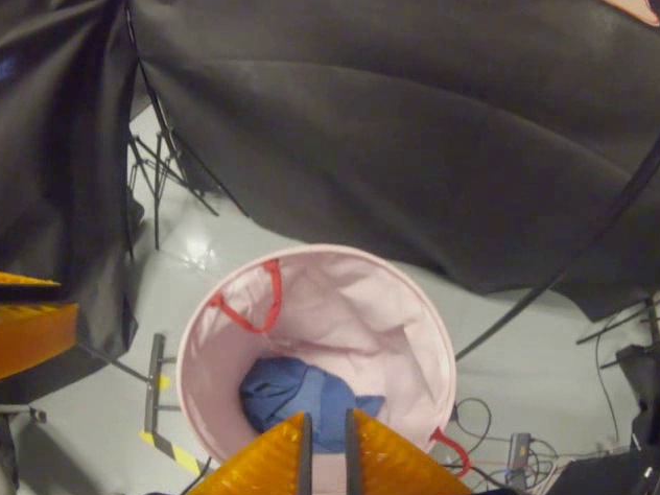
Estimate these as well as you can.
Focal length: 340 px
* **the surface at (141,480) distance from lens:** 61 centimeters
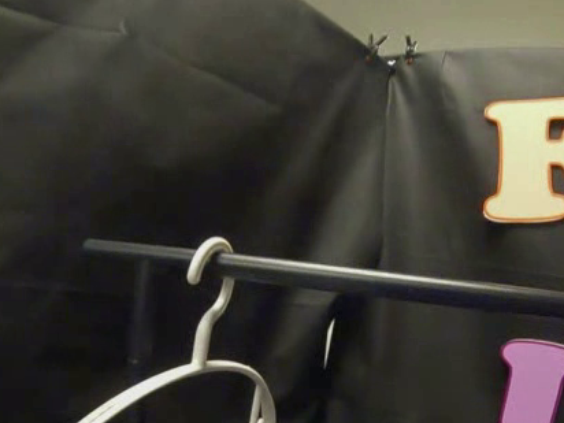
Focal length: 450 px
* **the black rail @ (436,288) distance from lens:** 24 centimeters
